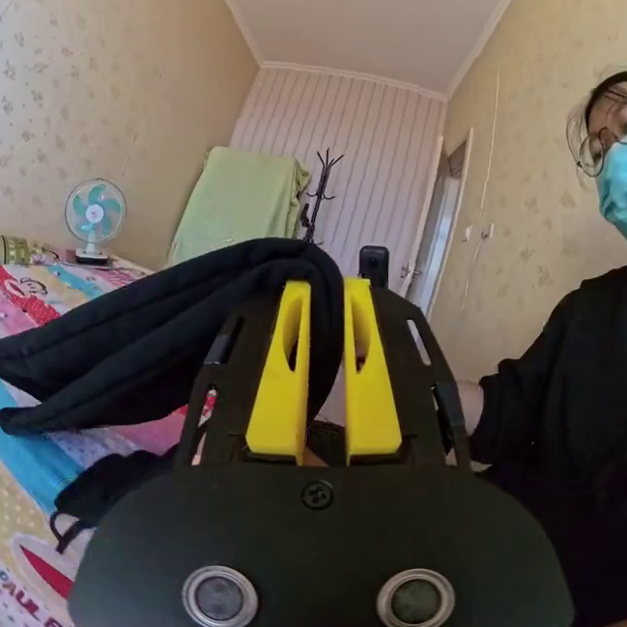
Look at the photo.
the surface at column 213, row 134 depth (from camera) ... 242 cm
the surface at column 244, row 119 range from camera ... 268 cm
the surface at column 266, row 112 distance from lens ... 264 cm
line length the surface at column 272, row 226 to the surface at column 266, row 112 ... 153 cm
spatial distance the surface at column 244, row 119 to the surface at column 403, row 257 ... 248 cm
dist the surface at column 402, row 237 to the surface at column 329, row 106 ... 174 cm
